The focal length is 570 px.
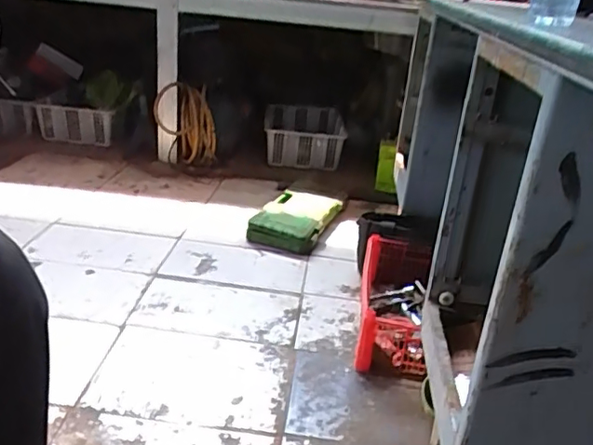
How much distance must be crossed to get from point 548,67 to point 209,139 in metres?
1.62

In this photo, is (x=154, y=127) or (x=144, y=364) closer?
(x=144, y=364)

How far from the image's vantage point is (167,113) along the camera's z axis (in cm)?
212.8

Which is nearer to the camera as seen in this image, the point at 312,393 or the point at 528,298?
the point at 528,298

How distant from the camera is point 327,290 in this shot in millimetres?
1532

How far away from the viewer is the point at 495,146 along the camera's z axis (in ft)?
3.17

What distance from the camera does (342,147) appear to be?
2389 mm

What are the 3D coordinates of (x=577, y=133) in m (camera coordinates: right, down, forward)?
(0.277, -0.088, 0.564)

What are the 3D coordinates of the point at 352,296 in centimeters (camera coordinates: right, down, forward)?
(14.8, 19.6, 151.6)

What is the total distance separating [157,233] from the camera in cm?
177.8

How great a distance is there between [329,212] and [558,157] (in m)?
1.28

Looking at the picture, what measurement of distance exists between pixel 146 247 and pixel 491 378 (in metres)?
1.21

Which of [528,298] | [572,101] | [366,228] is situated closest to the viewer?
[572,101]

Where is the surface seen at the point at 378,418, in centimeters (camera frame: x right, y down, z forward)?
(15.9, 38.1, 111.2)

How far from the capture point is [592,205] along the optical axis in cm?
60.5

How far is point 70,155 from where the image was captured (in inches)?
89.95

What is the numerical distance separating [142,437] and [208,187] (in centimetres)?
124.5

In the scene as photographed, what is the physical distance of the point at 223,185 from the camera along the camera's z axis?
2.16 meters

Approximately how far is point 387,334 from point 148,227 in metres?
0.90

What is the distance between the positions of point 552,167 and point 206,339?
2.920 feet

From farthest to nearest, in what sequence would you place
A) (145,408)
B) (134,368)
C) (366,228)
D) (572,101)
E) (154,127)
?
(154,127) > (366,228) > (134,368) > (145,408) > (572,101)

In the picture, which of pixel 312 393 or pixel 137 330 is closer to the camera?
pixel 312 393

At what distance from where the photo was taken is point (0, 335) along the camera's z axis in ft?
1.12
